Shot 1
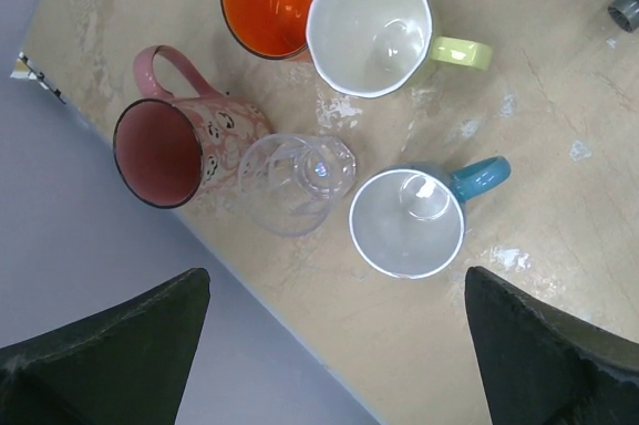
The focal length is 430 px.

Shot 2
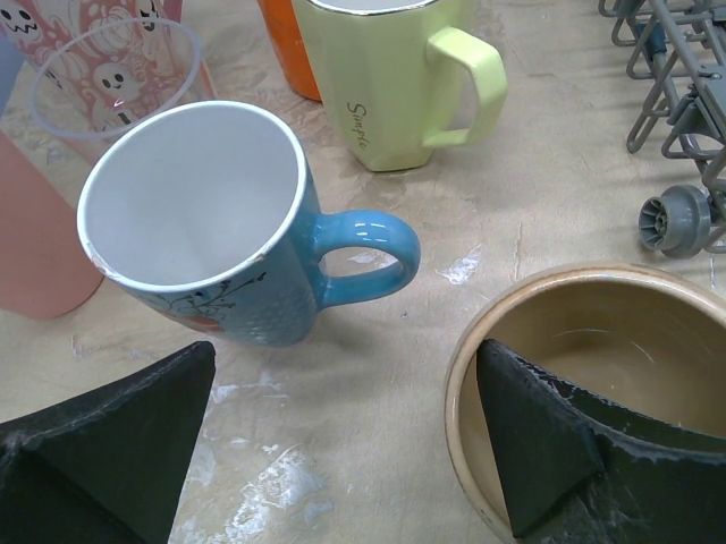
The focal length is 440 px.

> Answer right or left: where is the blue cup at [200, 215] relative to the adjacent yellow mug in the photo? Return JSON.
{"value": "left"}
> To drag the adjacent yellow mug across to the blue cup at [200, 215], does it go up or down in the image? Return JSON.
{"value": "down"}
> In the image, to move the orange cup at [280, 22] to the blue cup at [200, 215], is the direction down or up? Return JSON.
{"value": "down"}
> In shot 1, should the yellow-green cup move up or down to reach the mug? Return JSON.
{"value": "down"}
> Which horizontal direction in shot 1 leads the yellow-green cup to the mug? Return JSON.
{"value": "left"}
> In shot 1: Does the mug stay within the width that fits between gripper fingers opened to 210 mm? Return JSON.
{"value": true}
